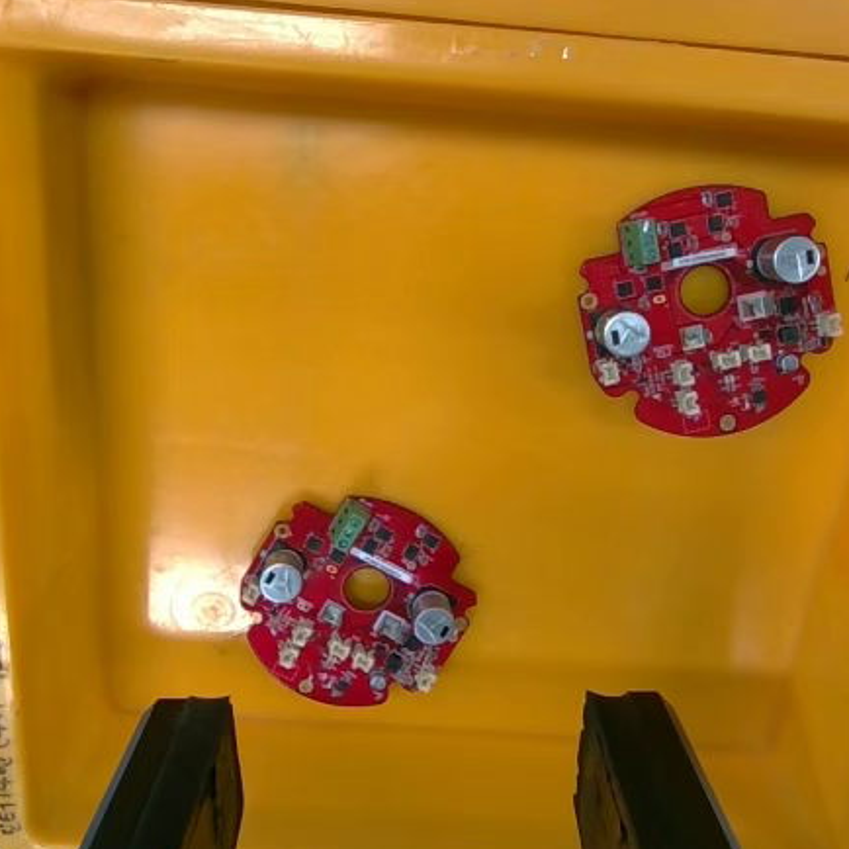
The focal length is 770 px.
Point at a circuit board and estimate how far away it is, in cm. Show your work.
Pixel: (310, 625)
Opposite edges: (261, 549), (449, 655)
Apparent size = √((449 - 261)² + (655 - 549)²) = 216 px
True size ≈ 9.0 cm
Depth = focal length × true size / apparent size = 770 × 9.0 / 216 = 32.1 cm
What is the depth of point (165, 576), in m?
0.322
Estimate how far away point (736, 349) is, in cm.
27.9
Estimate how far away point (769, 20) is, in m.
0.199
